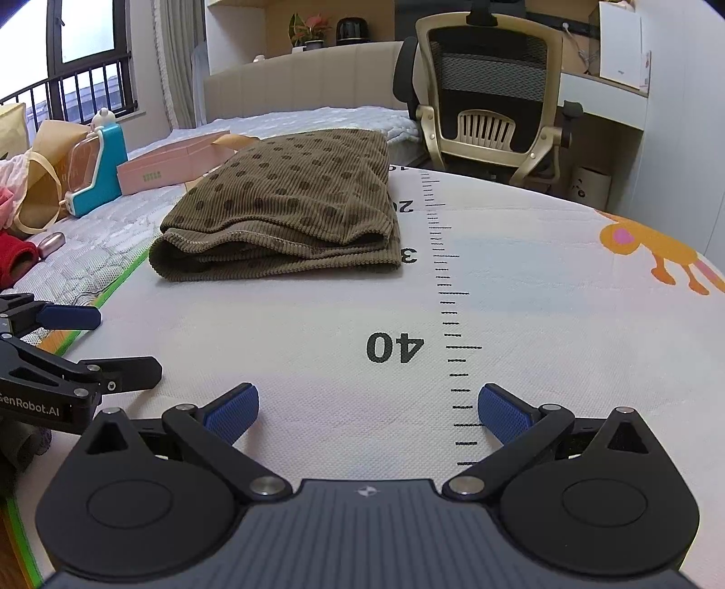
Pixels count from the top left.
### farther from camera: the point at (397, 314) or the point at (533, 209)?
the point at (533, 209)

### So which is further, the point at (377, 98) or the point at (545, 395)?
the point at (377, 98)

### Need to know if the point at (323, 345) is further from the camera than the point at (490, 411).
yes

### From the viewpoint of this shot, is the point at (477, 142) under 200cm away?
yes

